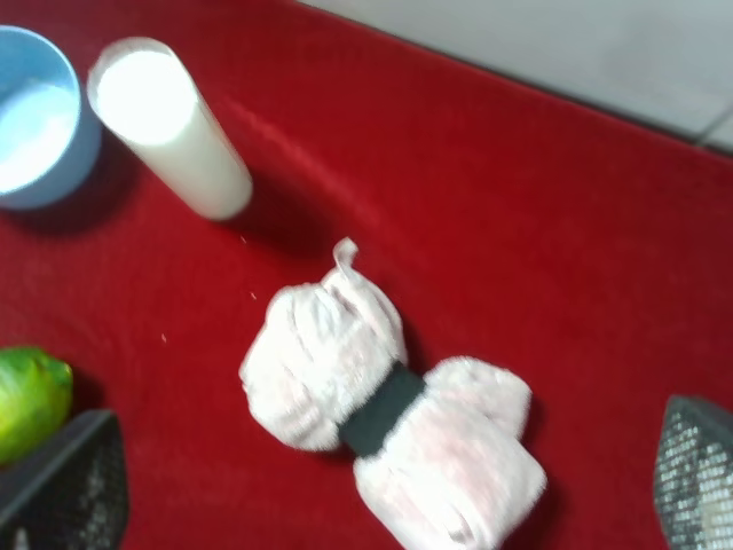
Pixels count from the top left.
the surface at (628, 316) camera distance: 45.9 cm.
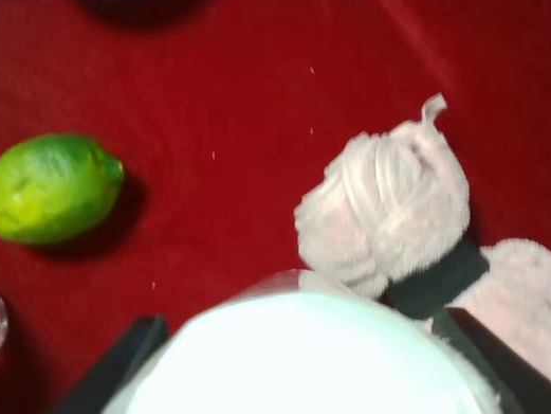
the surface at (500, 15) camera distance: 41.1 cm.
